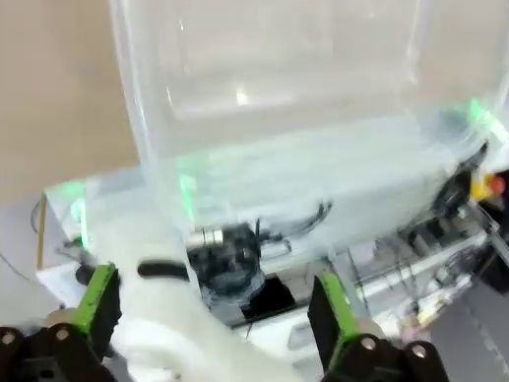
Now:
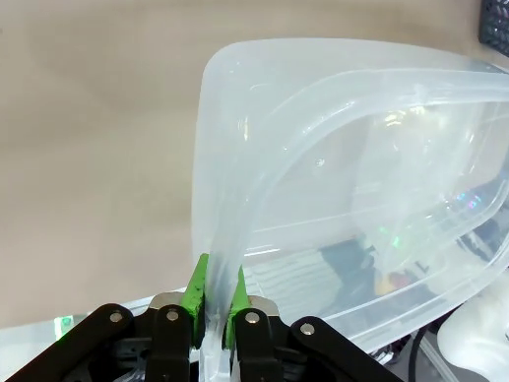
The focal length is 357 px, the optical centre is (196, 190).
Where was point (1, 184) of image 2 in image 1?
out of view
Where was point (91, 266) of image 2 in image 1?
[297, 57]
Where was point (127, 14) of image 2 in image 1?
out of view
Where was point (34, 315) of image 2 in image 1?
[201, 136]
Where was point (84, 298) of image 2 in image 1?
[273, 111]
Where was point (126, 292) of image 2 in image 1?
[320, 109]
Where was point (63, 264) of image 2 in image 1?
[268, 48]
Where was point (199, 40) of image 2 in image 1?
out of view
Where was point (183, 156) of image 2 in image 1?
out of view
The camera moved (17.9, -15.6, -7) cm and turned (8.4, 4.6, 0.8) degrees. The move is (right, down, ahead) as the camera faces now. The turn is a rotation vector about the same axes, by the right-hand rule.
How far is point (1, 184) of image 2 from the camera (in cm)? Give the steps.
Match in image 1: out of view, so can't triangulate
Depth by eye: about 29.1 cm
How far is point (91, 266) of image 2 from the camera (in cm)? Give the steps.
Match in image 1: (297, 57)
Lens distortion: too large to triangulate
Depth by eye: about 37.7 cm
